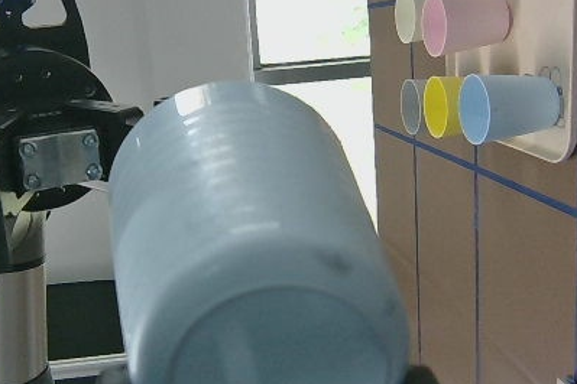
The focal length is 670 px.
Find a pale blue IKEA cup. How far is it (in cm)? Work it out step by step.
Pixel: (503, 107)
Opposite edges: (509, 75), (509, 137)
Size in pixels = 137 - 75 = 62 px
True size ~ 6.6 cm
Depth = focal length * true size / size in pixels = 670 * 6.6 / 62 = 71.3 cm
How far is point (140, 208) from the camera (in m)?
0.15
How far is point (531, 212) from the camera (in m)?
0.79
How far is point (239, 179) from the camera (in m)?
0.14
